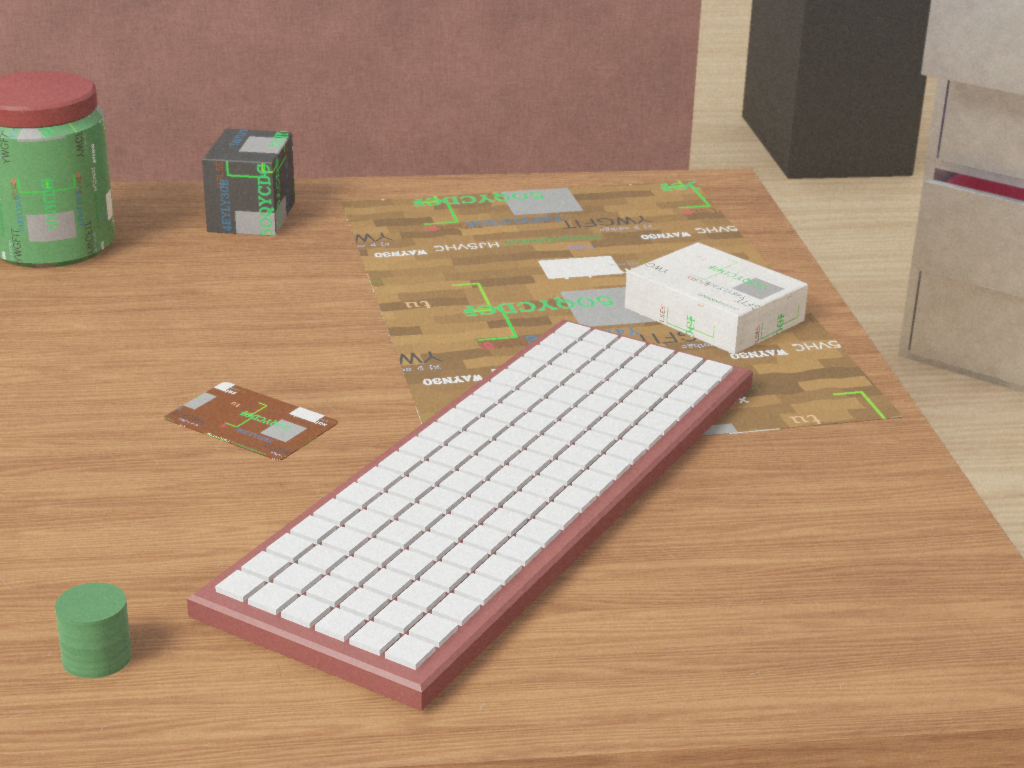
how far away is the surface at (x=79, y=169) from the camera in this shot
1.112 m, roughly.

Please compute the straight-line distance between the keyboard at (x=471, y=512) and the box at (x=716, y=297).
It's about 0.284 m.

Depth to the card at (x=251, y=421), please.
0.951 m or so.

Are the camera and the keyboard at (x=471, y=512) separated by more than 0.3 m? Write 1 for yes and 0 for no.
1

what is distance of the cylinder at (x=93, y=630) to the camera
The camera is 0.731 m from the cylinder at (x=93, y=630).

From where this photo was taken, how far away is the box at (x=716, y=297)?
I'd estimate 1.050 m.

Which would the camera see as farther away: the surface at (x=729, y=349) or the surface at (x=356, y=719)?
Probably the surface at (x=729, y=349).

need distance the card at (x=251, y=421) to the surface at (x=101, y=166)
Roughly 0.278 m in a straight line.

